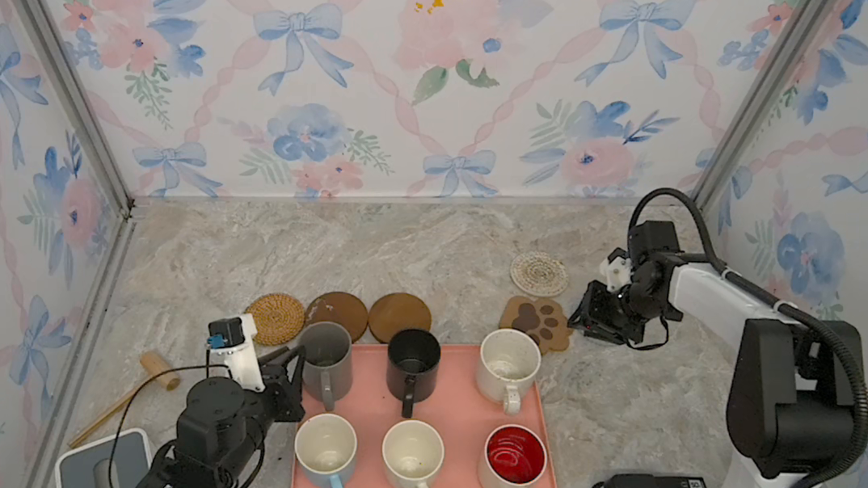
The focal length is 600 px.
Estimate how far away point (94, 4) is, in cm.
94.3
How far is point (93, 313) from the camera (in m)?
1.11
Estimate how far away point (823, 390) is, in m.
0.56
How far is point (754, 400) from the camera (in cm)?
53.9
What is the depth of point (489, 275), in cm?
111.7
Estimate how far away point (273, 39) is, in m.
1.00
